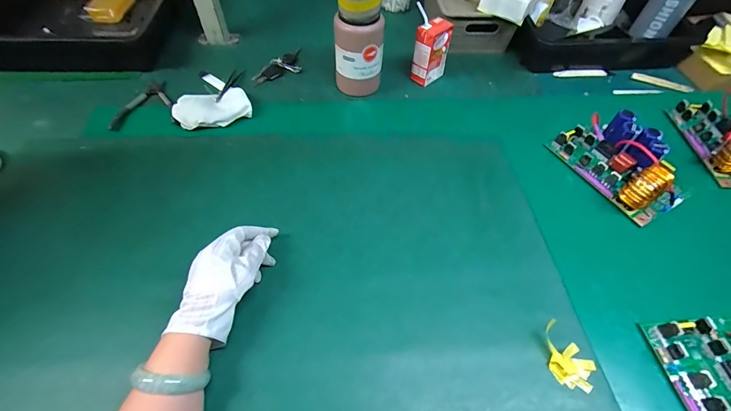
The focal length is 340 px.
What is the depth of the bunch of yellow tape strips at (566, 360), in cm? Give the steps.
Endpoints: (544, 333), (593, 387)
True size ≈ 8.3 cm
Apparent size = √((593 - 544)² + (387 - 333)²) = 73 px
Distance = focal length × true size / apparent size = 340 × 8.3 / 73 = 38.7 cm
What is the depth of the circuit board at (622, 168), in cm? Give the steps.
Endpoints: (578, 124), (675, 206)
True size ≈ 20.4 cm
Apparent size = √((675 - 578)² + (206 - 124)²) = 127 px
Distance = focal length × true size / apparent size = 340 × 20.4 / 127 = 54.6 cm
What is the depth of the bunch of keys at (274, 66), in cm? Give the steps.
Endpoints: (252, 78), (298, 60)
True size ≈ 10.4 cm
Apparent size = √((298 - 252)² + (78 - 60)²) = 49 px
Distance = focal length × true size / apparent size = 340 × 10.4 / 49 = 72.2 cm
